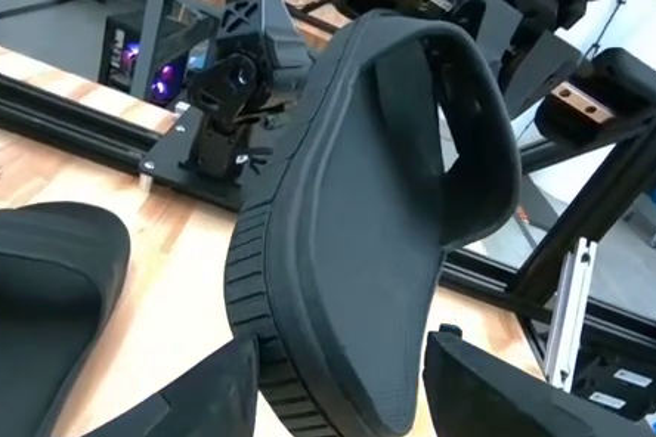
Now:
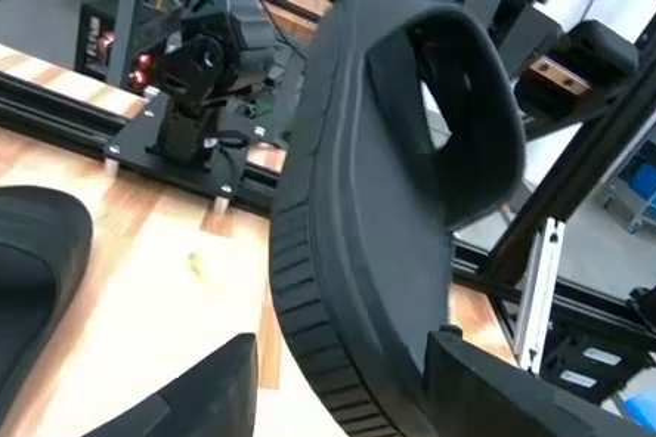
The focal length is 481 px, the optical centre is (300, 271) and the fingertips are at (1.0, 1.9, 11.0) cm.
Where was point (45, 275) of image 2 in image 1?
[89, 291]
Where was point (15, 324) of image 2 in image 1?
[62, 340]
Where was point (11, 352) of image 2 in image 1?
[59, 368]
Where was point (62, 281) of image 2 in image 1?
[106, 297]
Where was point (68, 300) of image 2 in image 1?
[109, 315]
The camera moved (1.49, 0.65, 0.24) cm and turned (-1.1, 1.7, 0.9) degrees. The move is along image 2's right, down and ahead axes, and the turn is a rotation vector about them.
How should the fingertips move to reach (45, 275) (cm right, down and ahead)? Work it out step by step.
Match in image 1: (89, 291)
Lens distortion: small, but the shift is too small to rely on once the turn is undone
Depth: about 28.4 cm
Right of the camera: about -15.2 cm
Down from the camera: about 0.3 cm
From the fingertips = (right, down, depth) - fingertips = (-15.2, 0.3, 28.4) - (1.0, 1.9, 11.0) = (-16.2, -1.6, 17.4) cm
Between the fingers? no
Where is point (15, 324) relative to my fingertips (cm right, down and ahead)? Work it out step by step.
Match in image 1: (62, 340)
Lens distortion: small
With the camera's turn undone = (62, 340) rotated by (1.1, -1.7, -0.9) degrees = (46, 335)
Disparity in x = 46 - 15 = 31 px
Pixels from centre = 46 - 300 = -254 px
Depth = (focal length * move right - pixels from centre * move ahead) / disparity = (481 * 1.49 - (-254) * 0.24) / 31 = (716.69 - (-60.96)) / 31 = 777.65 / 31 = 25.1 cm
Right of the camera = (x - centre x) * depth / focal length = (15 - 300) * 25.1 / 481 = -14.9 cm
Down from the camera = (y - centre y) * depth / focal length = (324 - 271) * 25.1 / 481 = 2.8 cm
From the fingertips = (right, down, depth) - fingertips = (-14.9, 2.8, 25.1) - (1.0, 1.9, 11.0) = (-15.9, 0.9, 14.1) cm
Between the fingers? no
